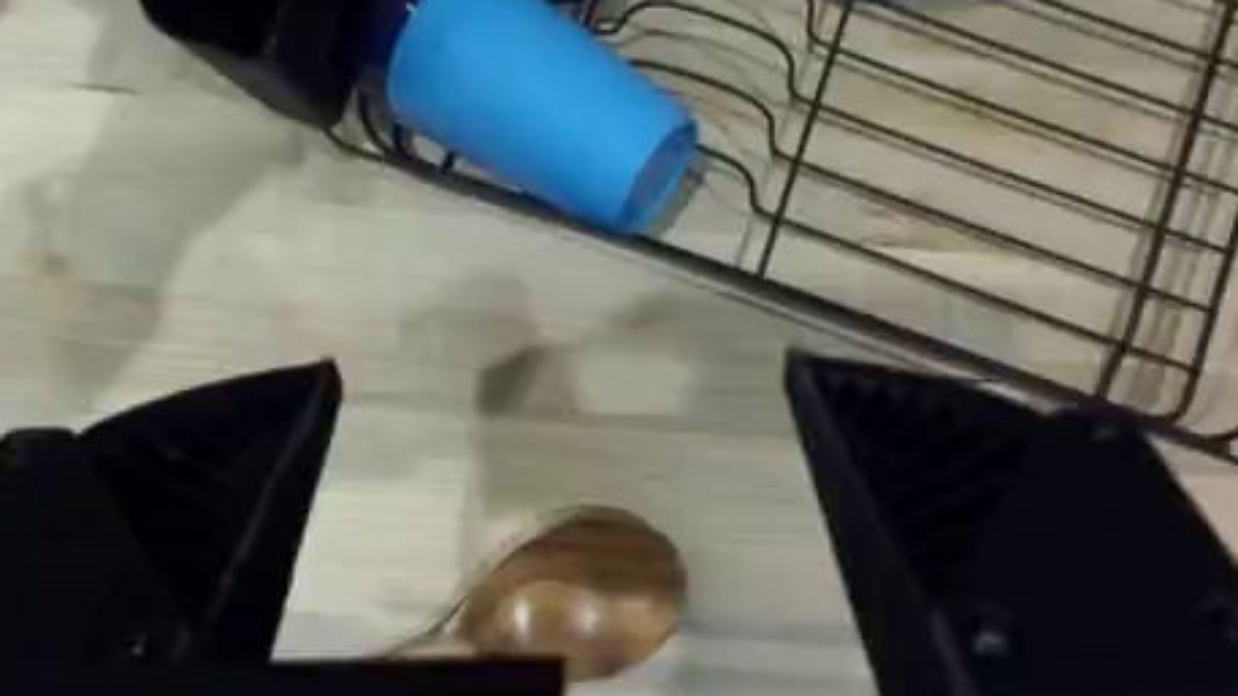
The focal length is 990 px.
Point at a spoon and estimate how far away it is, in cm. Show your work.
Pixel: (564, 591)
Opposite edges: (506, 550), (593, 678)
Span in pixels = sqrt((593 - 506)^2 + (678 - 550)^2) = 155 px
Actual span: about 6.3 cm
Distance from the camera = focal length * actual span / span in pixels = 990 * 6.3 / 155 = 40.2 cm
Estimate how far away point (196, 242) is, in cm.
45.2
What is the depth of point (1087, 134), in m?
0.452
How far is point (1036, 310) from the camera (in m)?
0.444
